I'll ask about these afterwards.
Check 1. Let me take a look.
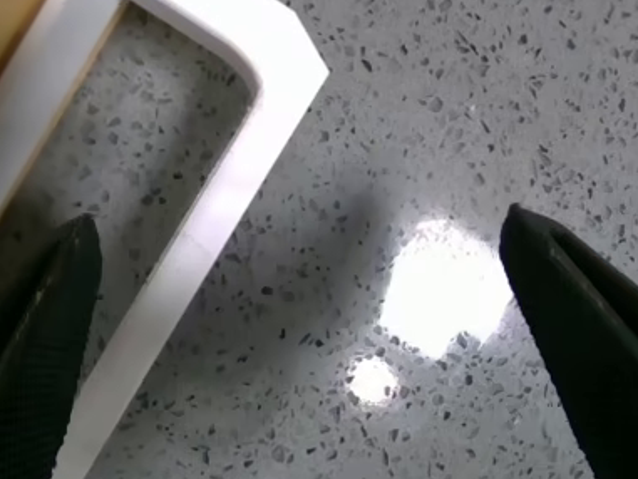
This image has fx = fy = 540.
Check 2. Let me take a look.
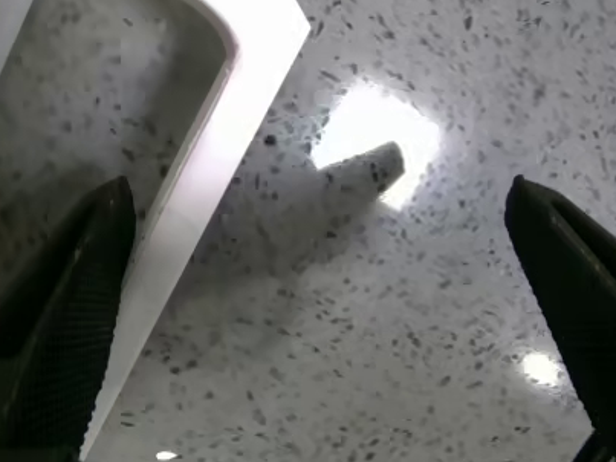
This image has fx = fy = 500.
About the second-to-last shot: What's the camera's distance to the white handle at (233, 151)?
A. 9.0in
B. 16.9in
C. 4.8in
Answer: C
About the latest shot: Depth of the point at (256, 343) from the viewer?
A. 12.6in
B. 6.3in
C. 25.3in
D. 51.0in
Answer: B
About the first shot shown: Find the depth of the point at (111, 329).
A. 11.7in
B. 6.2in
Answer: B
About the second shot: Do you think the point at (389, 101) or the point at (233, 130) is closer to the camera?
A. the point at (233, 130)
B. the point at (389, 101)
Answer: A
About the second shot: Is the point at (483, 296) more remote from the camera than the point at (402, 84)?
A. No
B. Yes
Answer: B
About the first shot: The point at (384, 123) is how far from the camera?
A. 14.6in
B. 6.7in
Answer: B
